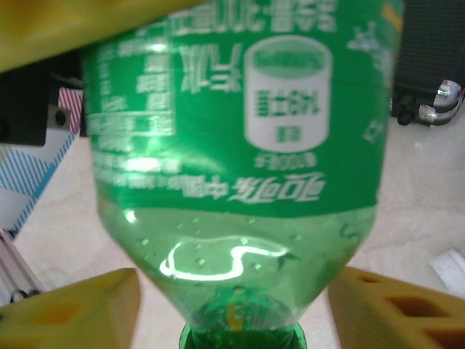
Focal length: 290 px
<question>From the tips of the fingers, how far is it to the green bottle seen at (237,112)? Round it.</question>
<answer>Approximately 6 centimetres.</answer>
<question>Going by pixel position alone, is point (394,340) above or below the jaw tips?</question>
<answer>Below.</answer>
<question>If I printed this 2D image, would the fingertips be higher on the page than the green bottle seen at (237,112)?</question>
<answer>No.</answer>
